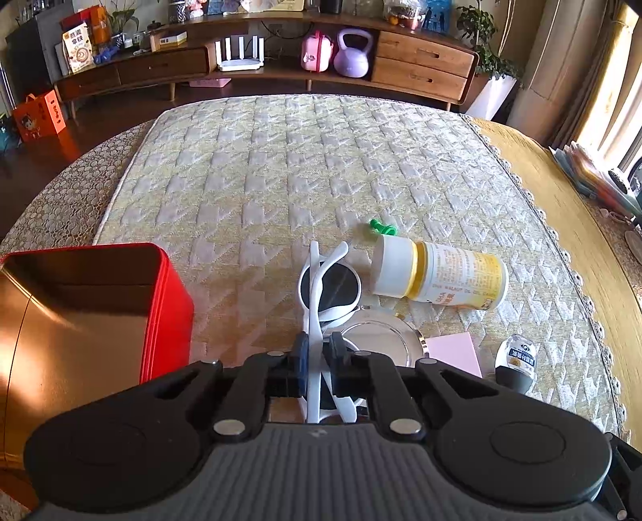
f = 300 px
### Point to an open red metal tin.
168,312

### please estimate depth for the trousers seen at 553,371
not in this picture

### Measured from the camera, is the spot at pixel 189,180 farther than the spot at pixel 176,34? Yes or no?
no

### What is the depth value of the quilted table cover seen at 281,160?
32.0 cm

